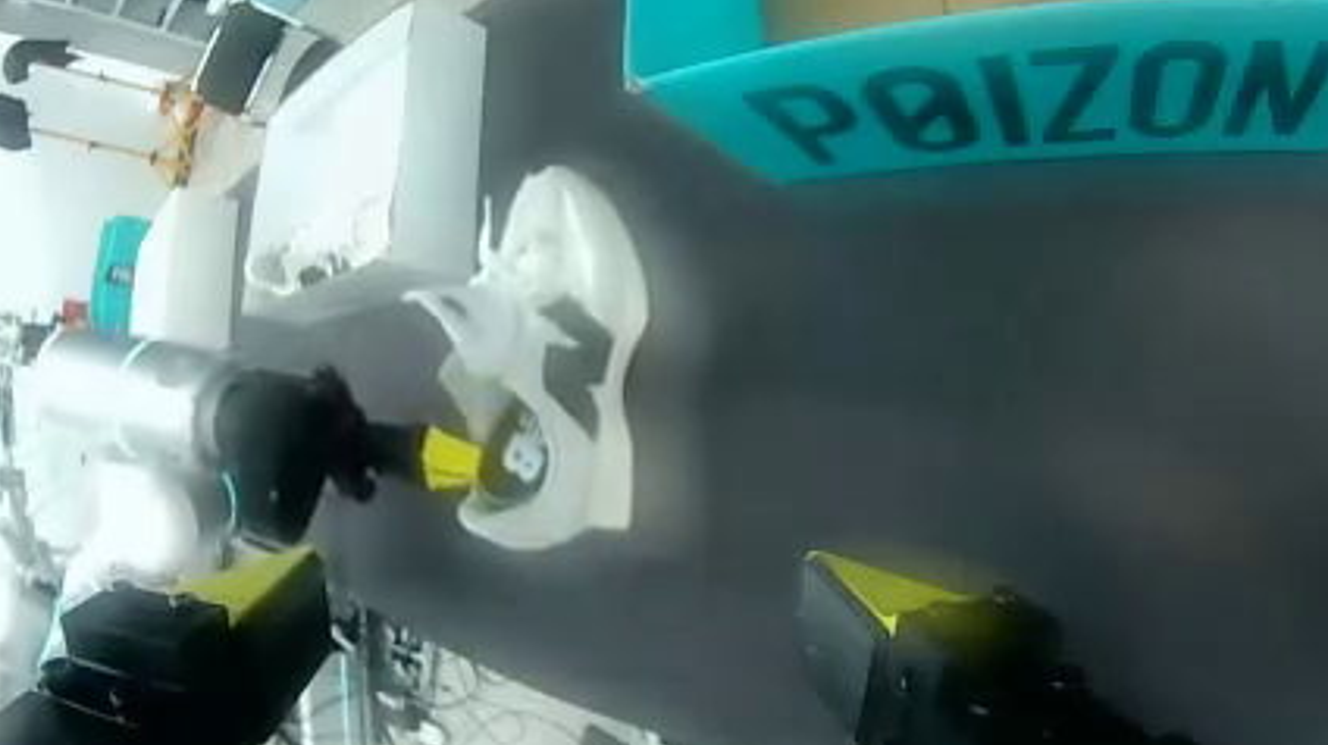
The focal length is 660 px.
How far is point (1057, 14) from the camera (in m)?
0.179
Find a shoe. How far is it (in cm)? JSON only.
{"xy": [546, 330], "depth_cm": 45.7}
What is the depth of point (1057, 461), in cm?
28.3
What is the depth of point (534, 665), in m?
0.520
